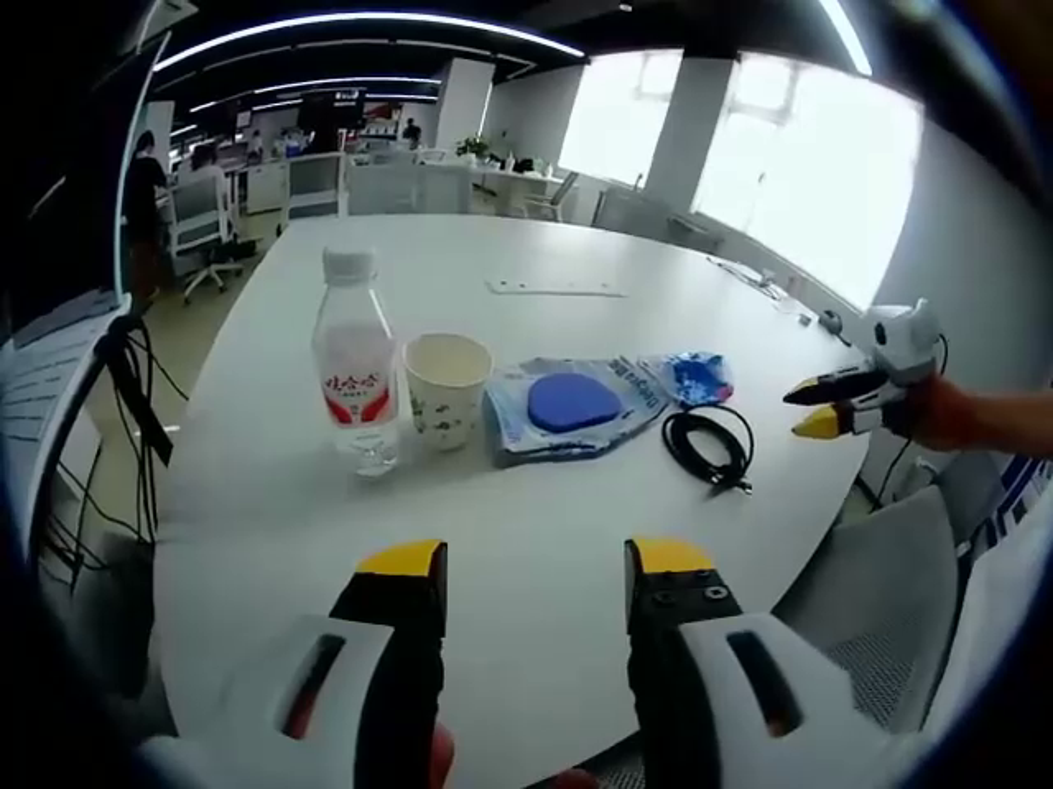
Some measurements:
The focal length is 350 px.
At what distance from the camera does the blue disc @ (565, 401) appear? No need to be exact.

14 inches

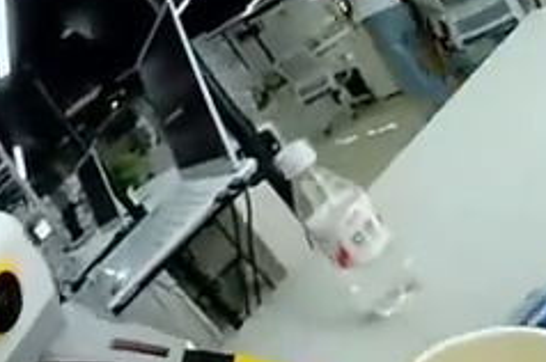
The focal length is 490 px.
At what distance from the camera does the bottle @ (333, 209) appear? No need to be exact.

16 inches

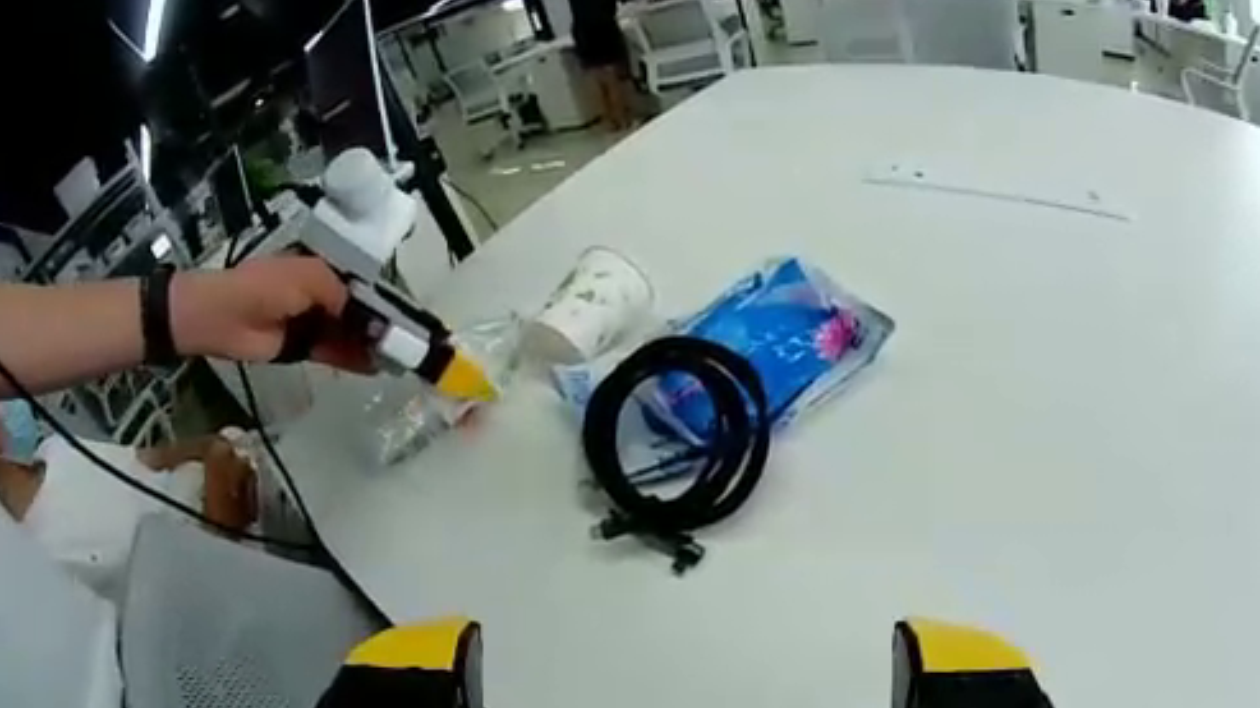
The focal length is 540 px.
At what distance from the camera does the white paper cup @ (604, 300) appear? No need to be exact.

15 inches

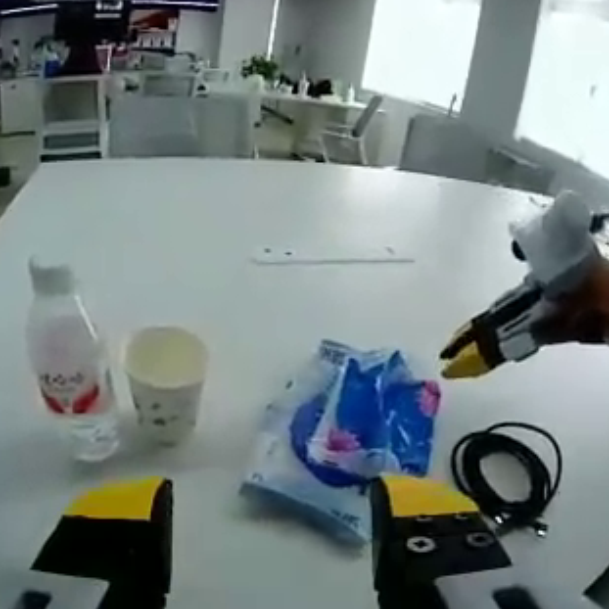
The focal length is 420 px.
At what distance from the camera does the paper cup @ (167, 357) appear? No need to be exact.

13 inches

